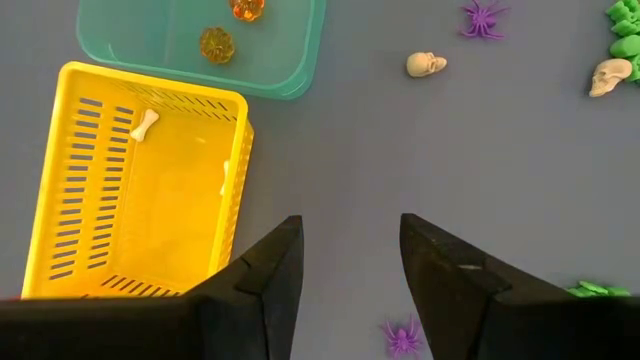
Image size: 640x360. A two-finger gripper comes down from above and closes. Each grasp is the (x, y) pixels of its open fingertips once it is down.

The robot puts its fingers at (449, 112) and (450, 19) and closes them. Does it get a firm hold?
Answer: No

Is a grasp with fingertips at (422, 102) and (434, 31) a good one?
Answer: Yes

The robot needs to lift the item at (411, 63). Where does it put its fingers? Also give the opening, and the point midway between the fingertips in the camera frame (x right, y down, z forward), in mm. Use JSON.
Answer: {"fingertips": [[424, 39], [425, 92]], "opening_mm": 35, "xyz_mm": [71, -74, 213]}

